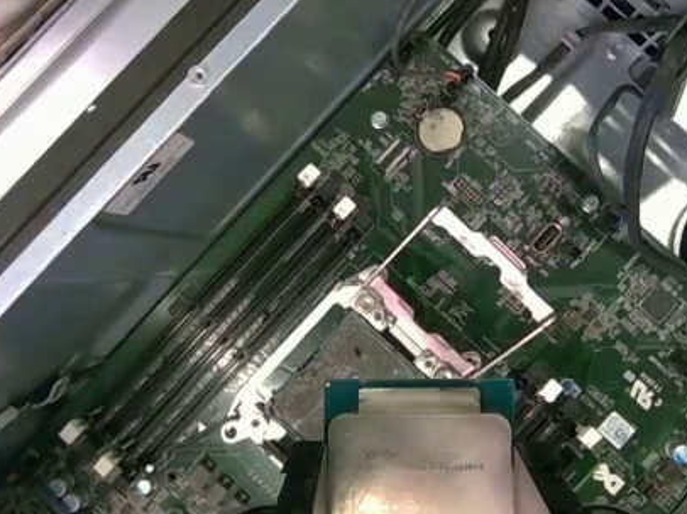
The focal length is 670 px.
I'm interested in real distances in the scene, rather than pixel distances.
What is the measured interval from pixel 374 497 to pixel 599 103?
22.6 cm

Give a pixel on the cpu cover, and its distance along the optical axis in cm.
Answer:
(467, 281), 29.5 cm

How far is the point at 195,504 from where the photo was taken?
303 mm

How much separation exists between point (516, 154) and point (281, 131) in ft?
0.351

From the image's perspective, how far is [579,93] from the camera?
12.02 inches

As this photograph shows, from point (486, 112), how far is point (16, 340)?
0.205 meters

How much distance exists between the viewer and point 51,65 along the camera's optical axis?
33.2cm

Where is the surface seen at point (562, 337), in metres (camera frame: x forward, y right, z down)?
(0.292, 0.096, 0.035)

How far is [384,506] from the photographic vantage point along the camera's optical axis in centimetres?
15.6

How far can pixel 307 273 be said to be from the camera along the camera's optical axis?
0.984 feet

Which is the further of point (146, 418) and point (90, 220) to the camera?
point (146, 418)

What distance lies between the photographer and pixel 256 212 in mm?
302

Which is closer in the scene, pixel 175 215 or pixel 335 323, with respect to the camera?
pixel 175 215

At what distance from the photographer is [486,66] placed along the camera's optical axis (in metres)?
0.303

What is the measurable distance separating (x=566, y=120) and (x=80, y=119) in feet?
0.739

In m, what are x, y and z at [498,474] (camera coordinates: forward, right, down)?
(0.155, 0.036, 0.050)

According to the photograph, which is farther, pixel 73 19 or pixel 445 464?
pixel 73 19

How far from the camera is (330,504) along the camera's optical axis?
0.511 feet
